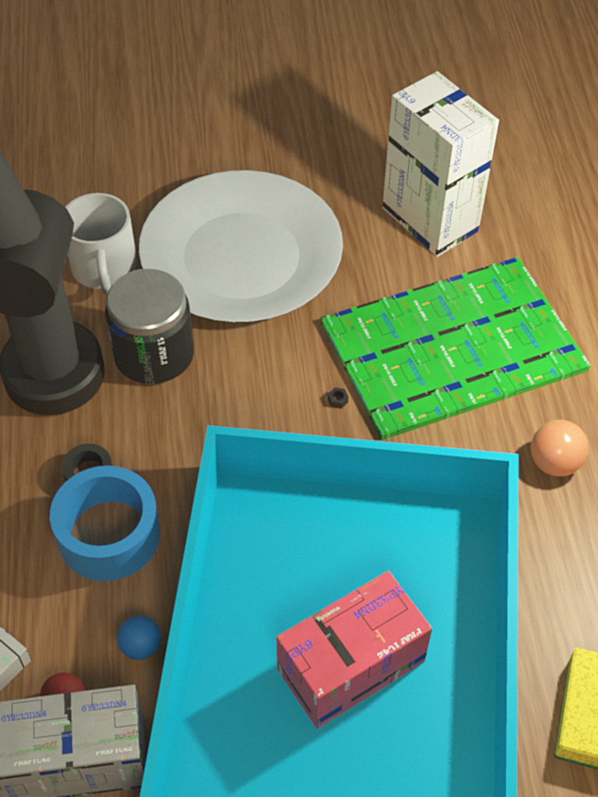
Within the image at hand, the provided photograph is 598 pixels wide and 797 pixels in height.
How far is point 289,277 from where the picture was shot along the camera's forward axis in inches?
54.18

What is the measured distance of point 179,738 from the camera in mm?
1068

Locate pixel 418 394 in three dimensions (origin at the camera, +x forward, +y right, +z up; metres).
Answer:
(1.275, 0.126, 0.005)

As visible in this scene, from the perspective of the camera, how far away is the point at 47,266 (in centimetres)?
110.4

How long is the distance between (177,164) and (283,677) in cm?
67.9

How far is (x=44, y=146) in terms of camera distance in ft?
4.931

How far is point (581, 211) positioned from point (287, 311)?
1.287 feet

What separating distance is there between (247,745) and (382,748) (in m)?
0.119

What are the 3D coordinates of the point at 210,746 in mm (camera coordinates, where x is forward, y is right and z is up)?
(1064, -78, -307)

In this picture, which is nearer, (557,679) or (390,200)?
(557,679)

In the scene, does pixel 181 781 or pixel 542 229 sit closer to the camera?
pixel 181 781

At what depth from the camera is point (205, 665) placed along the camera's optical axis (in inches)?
43.59

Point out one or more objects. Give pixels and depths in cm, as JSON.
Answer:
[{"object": "mug", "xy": [106, 254], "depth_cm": 132.6}]

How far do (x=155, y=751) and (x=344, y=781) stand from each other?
6.81 inches

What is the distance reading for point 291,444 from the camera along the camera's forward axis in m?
1.168

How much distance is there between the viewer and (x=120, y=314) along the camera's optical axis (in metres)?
1.223

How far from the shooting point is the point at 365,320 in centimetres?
133.2

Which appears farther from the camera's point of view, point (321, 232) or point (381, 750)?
point (321, 232)
